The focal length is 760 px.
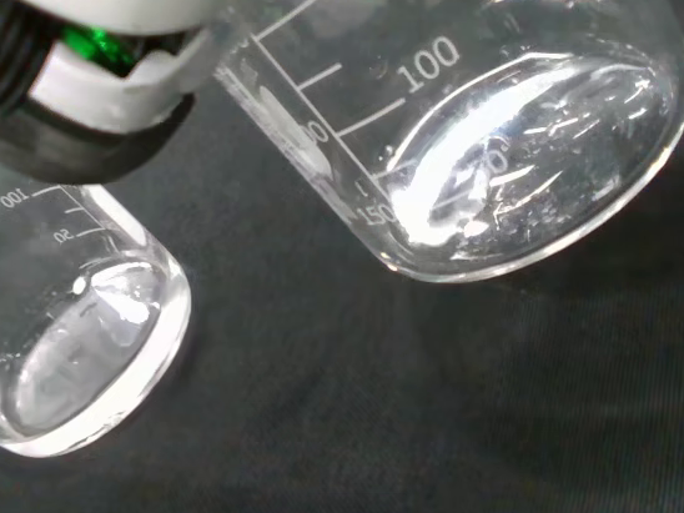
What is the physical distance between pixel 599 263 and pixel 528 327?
0.061ft

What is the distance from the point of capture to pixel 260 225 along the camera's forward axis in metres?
0.21

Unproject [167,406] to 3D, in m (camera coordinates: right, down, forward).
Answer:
(-0.041, 0.035, 0.179)

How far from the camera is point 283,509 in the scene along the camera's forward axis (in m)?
0.14

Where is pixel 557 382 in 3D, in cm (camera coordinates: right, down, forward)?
(3.8, 2.2, 13.5)

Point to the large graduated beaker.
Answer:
[508, 124]

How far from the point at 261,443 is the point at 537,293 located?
0.209 feet

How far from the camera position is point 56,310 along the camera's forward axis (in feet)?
0.62

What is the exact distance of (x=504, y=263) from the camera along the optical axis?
0.487 feet

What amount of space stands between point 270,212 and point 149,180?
0.07 meters

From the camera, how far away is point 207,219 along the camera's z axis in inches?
8.89

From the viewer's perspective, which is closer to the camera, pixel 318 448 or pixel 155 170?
pixel 318 448

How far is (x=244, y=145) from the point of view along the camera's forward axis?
24.5 centimetres

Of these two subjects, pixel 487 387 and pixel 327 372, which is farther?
pixel 327 372

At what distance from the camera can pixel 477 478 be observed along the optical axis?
5.11 inches

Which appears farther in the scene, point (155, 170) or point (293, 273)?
point (155, 170)

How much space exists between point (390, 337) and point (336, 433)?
0.02 meters

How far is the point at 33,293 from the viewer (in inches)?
7.20
